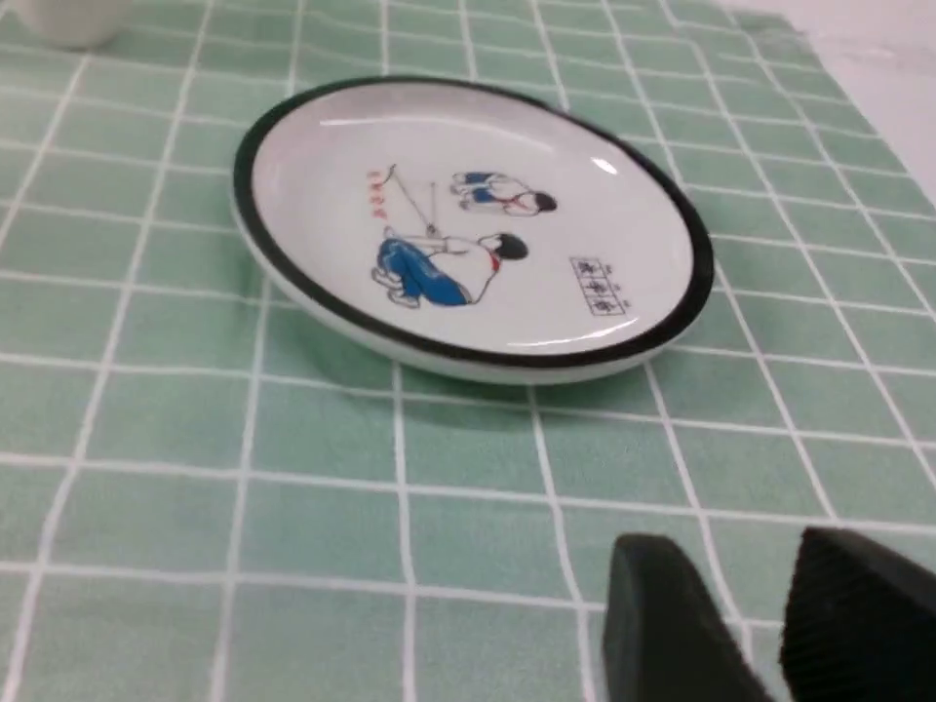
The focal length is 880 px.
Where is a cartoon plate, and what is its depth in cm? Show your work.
Position in the image: (469, 230)
Edges: (234, 184), (712, 279)
Size in pixels = sqrt((712 - 234)^2 + (279 - 184)^2) = 487 px
Actual size: about 18.5 cm
Distance from the camera = focal length * actual size / size in pixels = 880 * 18.5 / 487 = 33.4 cm
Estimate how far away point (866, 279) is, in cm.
40.2
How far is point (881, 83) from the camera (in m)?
0.569
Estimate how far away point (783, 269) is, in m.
0.396
